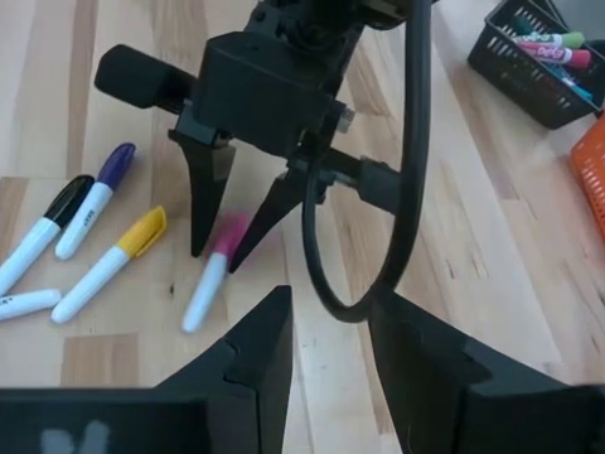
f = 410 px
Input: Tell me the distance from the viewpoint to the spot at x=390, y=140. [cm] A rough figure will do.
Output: 38 cm
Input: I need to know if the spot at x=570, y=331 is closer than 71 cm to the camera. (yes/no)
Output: yes
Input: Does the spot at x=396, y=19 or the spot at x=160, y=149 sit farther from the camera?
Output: the spot at x=160, y=149
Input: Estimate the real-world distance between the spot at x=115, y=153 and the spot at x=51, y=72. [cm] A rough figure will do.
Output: 9 cm
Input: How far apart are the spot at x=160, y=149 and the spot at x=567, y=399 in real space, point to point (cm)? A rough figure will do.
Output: 29 cm
